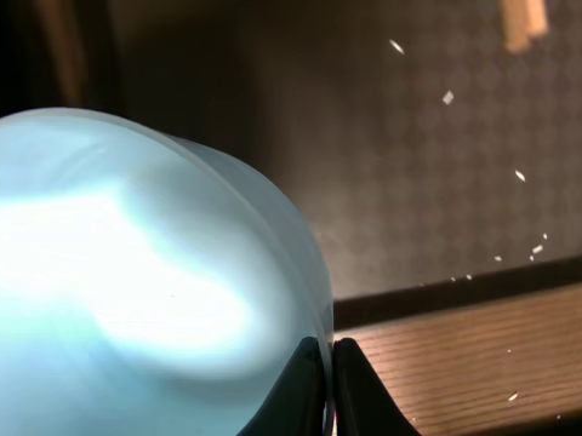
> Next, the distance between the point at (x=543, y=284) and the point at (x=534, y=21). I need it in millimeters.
147
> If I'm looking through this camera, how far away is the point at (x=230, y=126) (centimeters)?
19.2
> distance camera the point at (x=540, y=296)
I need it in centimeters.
22.2
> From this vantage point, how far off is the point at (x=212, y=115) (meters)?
0.190
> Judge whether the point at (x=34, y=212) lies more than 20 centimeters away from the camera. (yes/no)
no
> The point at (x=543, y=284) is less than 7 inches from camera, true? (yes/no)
no
